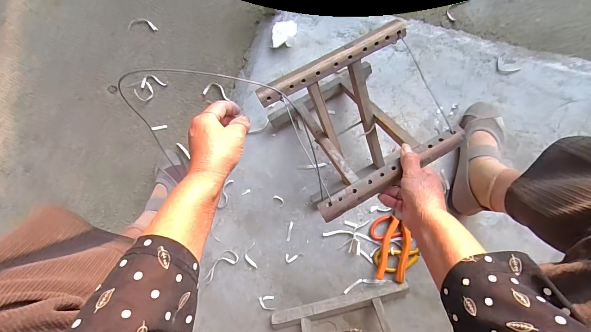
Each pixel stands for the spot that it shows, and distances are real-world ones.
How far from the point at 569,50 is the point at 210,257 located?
36.24 inches

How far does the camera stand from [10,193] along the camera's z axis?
28.69 inches

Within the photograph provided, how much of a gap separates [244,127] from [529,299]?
1.098 ft

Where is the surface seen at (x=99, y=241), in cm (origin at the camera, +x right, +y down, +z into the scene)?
(-31.3, 12.0, 47.7)

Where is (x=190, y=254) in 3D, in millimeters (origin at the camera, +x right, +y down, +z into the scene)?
(-104, 87, 294)

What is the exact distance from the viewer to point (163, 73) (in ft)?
2.35

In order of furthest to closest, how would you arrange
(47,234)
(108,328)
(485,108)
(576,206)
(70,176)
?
(70,176), (485,108), (47,234), (576,206), (108,328)

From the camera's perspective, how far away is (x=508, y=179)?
1.637 feet

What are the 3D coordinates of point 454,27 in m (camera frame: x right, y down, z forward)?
(0.362, -0.313, 0.677)

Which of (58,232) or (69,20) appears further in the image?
(69,20)

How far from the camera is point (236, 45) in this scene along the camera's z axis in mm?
710

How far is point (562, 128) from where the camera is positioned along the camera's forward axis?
62.4 cm

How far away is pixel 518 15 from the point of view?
2.218 feet

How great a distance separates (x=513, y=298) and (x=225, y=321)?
0.56 metres

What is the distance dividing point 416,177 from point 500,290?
162 millimetres

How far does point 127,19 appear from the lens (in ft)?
2.42

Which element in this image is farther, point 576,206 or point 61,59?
point 61,59

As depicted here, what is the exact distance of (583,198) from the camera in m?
0.34

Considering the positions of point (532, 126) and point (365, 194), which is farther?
point (532, 126)

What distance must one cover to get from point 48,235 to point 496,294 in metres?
0.55

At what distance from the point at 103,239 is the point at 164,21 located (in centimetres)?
53.2

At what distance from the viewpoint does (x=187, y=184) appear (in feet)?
1.04

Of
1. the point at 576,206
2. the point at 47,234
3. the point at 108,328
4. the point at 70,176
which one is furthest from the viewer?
the point at 70,176
